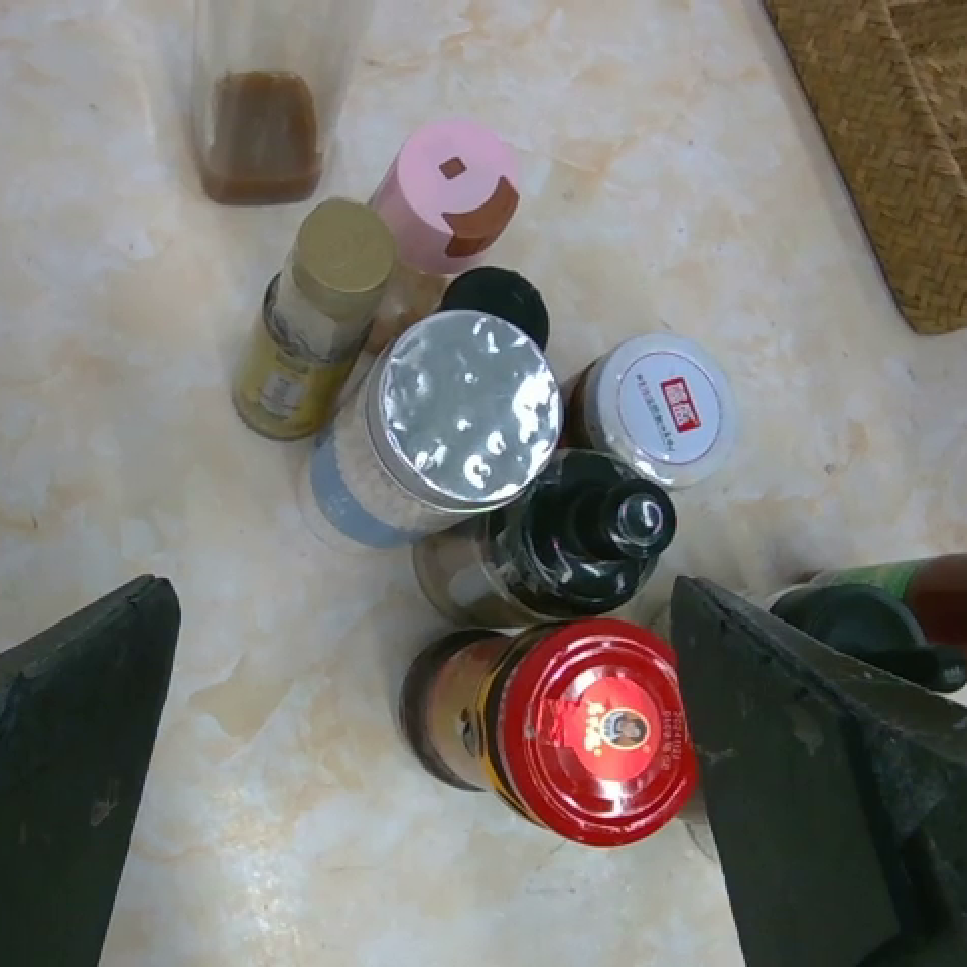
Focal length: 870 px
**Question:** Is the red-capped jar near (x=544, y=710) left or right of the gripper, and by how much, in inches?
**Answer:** Right: 1.4 inches.

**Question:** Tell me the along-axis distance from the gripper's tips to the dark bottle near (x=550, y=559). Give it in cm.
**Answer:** 8.6 centimeters.

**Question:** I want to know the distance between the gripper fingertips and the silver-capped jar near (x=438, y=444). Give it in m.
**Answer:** 0.100 meters.

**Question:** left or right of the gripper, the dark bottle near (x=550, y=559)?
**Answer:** Right.

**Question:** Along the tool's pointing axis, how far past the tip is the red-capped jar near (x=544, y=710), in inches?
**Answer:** 1.2 inches.

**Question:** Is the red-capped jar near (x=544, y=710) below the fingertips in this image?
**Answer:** Yes.

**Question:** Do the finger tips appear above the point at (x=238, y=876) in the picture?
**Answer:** Yes.

